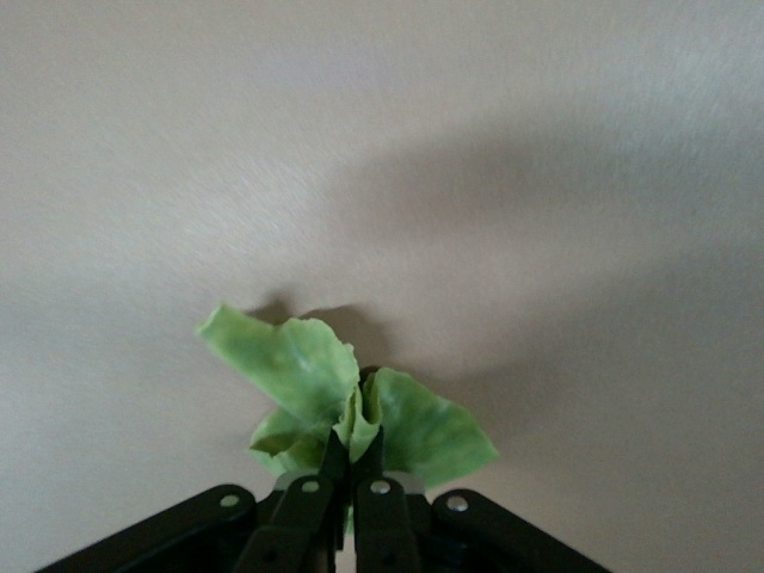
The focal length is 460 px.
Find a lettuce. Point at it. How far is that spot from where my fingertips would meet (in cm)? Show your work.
Where the fingertips would meet: pixel (356, 466), depth ≈ 16.4 cm
Lettuce: pixel (295, 358), depth ≈ 15.9 cm
Forward = object depth − fingertip depth = 15.9 − 16.4 = -0.5 cm
Right of the fingertips ≈ -2.1 cm
Down from the fingertips ≈ -3.9 cm
Total distance = √(forward² + right² + down²) = √((-0.5)² + (-2.1)² + (-3.9)²) = 4.5 cm
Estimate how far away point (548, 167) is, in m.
0.147
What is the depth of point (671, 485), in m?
0.164
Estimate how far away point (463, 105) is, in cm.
14.6
